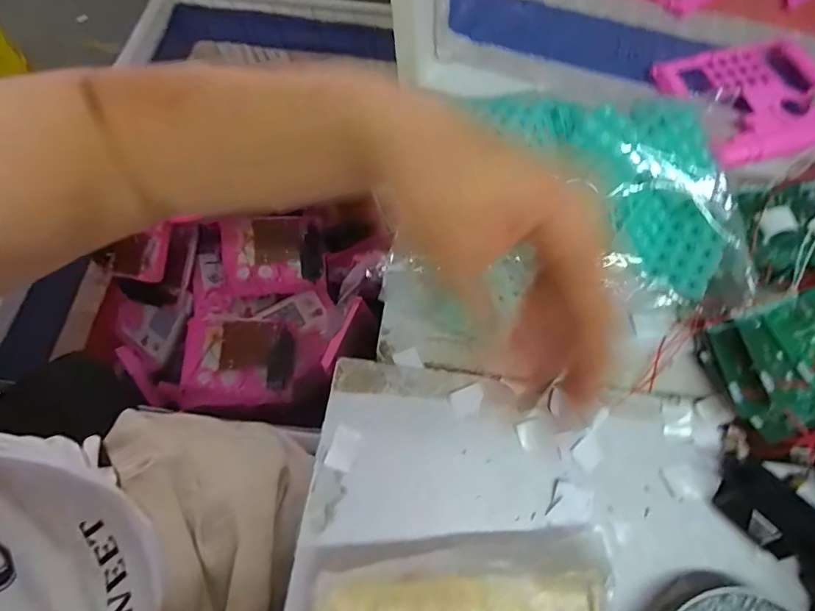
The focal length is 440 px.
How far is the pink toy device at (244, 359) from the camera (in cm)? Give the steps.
Edges: (181, 364), (296, 364)
True span ≈ 18.7 cm
Span in the image = 296 - 181 = 115 px
Distance = focal length · true span / span in the image = 440 · 18.7 / 115 = 71.5 cm
